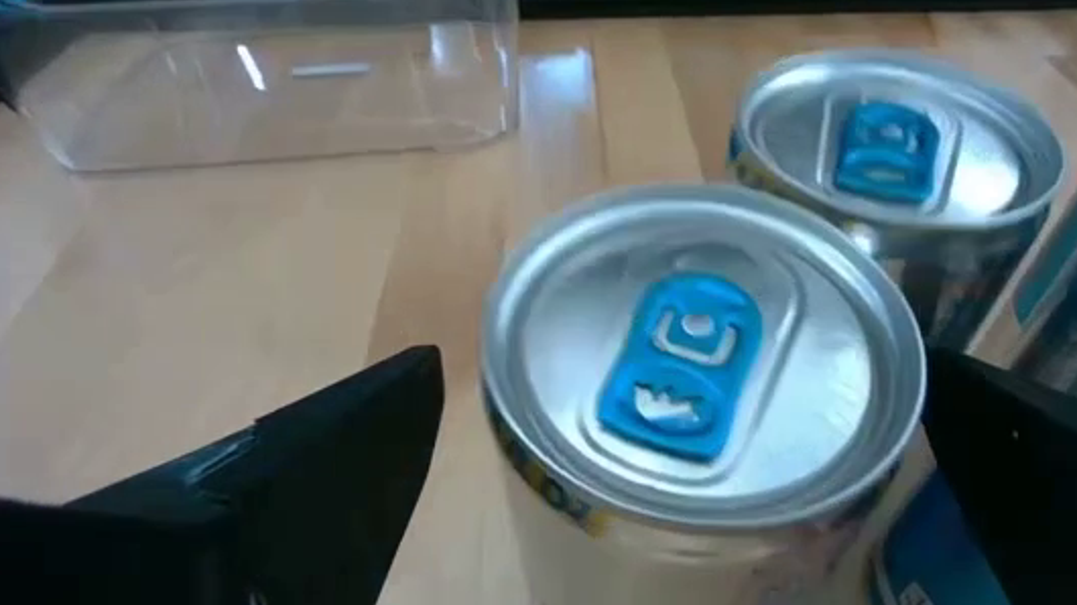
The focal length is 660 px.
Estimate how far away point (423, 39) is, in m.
0.293
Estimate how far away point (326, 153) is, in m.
0.329
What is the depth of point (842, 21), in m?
0.441
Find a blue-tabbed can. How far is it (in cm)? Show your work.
Position in the image: (702, 370)
Edges: (484, 404), (921, 404)
Apparent span = 921 − 484 = 437 px
True span ≈ 4.8 cm
Depth = focal length × true span / apparent span = 660 × 4.8 / 437 = 7.2 cm
